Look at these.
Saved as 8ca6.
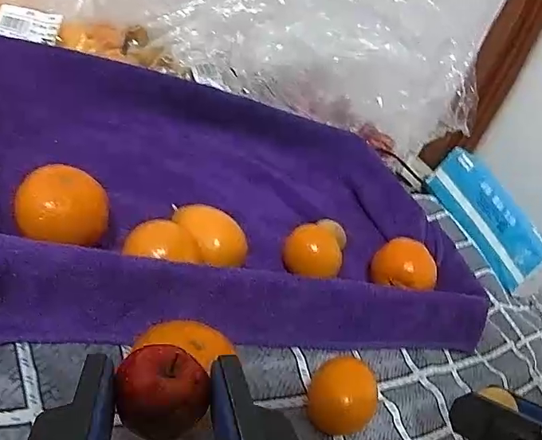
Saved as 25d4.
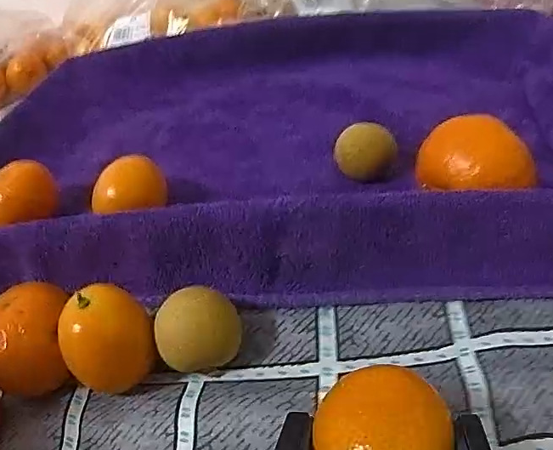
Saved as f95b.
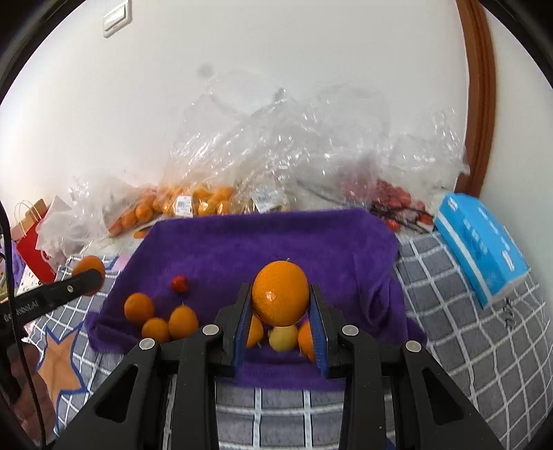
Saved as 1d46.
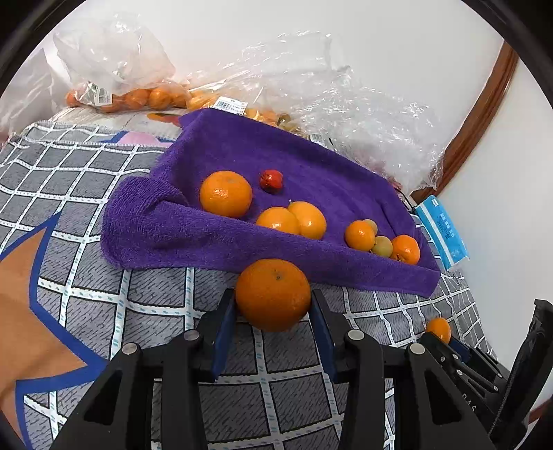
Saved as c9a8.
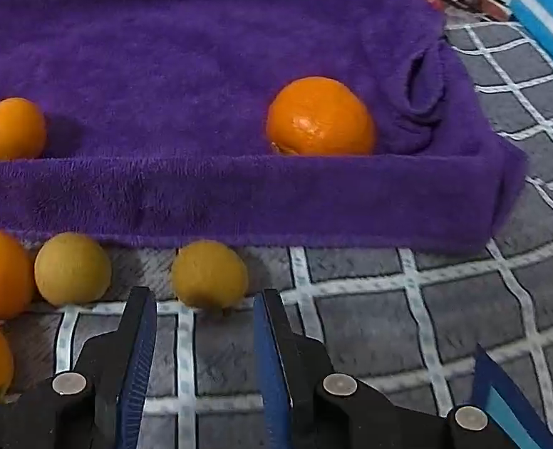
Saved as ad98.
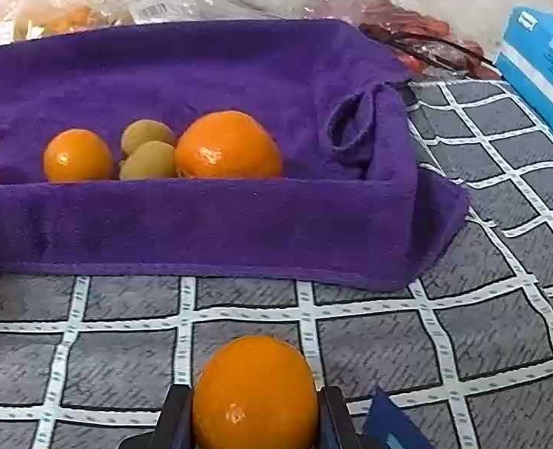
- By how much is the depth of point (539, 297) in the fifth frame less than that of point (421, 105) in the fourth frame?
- 5.7 centimeters
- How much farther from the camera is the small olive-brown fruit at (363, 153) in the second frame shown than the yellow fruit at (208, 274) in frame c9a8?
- 6.9 centimeters
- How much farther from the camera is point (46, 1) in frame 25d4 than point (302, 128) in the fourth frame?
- 16.5 centimeters
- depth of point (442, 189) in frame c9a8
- around 15.3 centimeters
